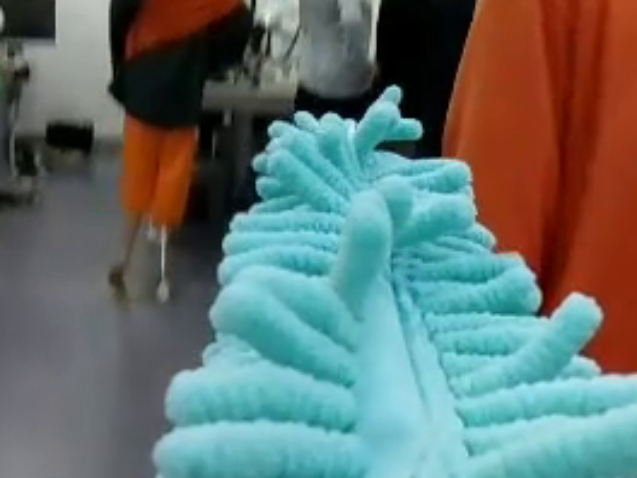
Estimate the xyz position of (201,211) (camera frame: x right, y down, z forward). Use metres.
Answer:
(-0.634, -0.150, 4.703)

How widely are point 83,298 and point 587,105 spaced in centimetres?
321.0

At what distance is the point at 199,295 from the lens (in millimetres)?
3770

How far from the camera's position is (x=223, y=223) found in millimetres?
4716

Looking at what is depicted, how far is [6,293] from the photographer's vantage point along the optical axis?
359.1 centimetres

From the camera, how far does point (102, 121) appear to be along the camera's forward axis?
6.089 meters

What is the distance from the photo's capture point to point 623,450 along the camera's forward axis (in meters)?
0.084

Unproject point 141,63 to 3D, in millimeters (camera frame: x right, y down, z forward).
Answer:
(-713, -702, 3413)

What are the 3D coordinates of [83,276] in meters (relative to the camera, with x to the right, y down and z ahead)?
(-1.069, 0.171, 3.872)

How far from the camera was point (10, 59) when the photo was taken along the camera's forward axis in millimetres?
4707

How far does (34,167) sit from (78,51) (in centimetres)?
95.3

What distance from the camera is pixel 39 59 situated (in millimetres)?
5877

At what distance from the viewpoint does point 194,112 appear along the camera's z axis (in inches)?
136.12

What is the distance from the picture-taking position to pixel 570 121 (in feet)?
2.284
